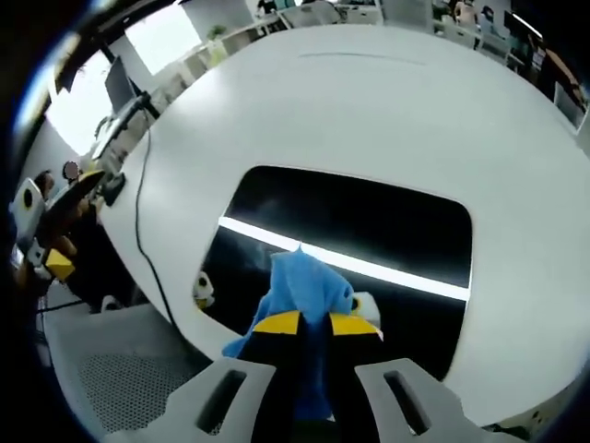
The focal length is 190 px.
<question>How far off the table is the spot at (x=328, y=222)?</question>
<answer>It's 0.0 centimeters up.</answer>
